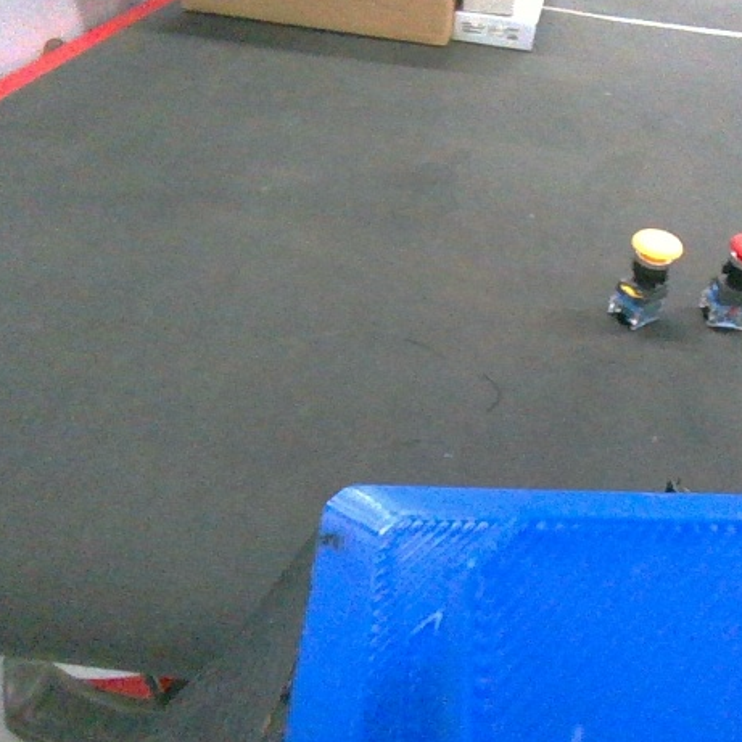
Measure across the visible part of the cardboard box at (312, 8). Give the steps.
True size ≈ 46.8 cm
Edges: (184, 8), (454, 8)
Apparent size = 454 - 184 = 270 px
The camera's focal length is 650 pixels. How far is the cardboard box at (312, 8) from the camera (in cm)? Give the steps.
Depth = focal length * true size / apparent size = 650 * 46.8 / 270 = 112.7 cm
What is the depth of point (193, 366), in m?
0.488
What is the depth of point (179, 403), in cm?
46.1
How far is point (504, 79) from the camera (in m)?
1.030
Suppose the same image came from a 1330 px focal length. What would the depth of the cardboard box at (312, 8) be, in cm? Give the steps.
Depth = focal length * true size / apparent size = 1330 * 46.8 / 270 = 230.5 cm
